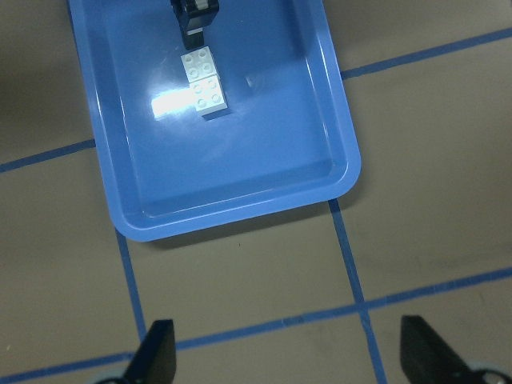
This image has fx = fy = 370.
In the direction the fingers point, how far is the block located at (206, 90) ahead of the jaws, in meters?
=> 0.25
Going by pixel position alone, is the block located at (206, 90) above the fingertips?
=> yes
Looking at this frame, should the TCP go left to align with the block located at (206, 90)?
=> yes
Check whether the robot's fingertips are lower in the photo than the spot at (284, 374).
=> no
